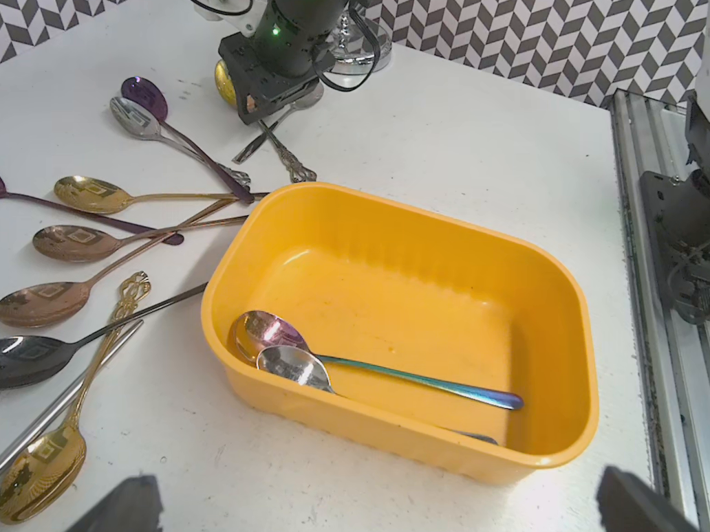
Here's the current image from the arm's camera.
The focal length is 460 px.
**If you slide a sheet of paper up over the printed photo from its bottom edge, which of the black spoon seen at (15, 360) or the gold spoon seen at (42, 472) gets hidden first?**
The gold spoon

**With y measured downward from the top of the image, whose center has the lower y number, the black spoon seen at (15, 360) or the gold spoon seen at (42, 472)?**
The black spoon

